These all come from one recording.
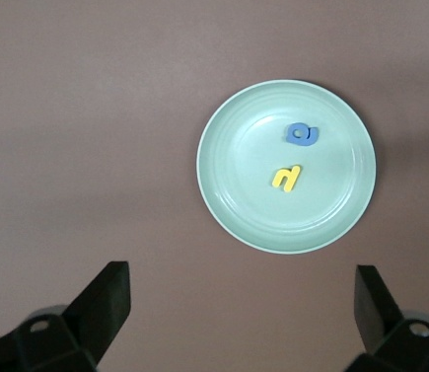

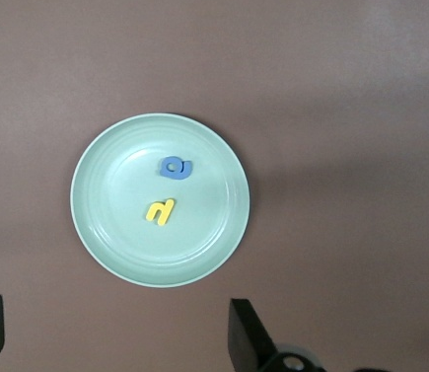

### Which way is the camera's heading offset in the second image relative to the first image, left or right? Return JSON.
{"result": "right"}

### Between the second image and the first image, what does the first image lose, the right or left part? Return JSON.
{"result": "right"}

